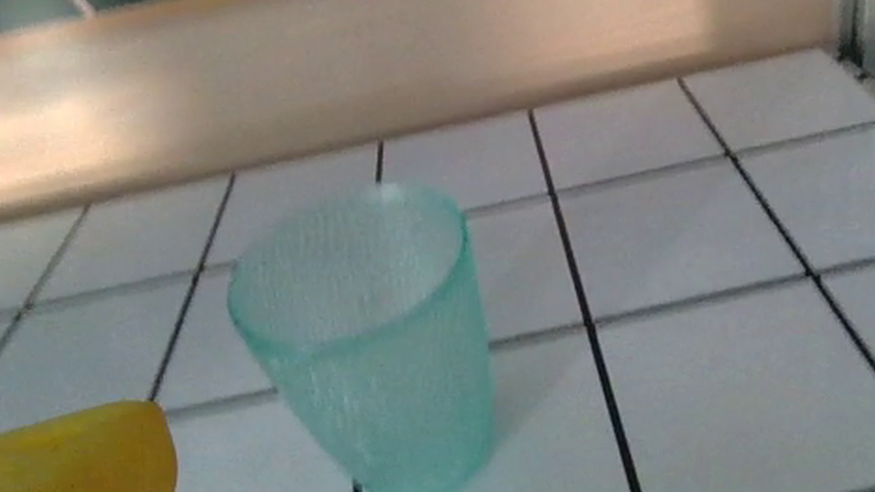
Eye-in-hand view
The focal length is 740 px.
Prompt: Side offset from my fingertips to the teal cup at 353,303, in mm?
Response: The side offset from the fingertips to the teal cup at 353,303 works out to 63 mm to the left.

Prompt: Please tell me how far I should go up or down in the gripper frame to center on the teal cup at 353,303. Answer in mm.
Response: The gripper's vertical error to the teal cup at 353,303, expressed in its own frame, is 99 mm down.

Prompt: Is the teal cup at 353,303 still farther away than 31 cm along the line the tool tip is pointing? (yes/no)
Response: No.

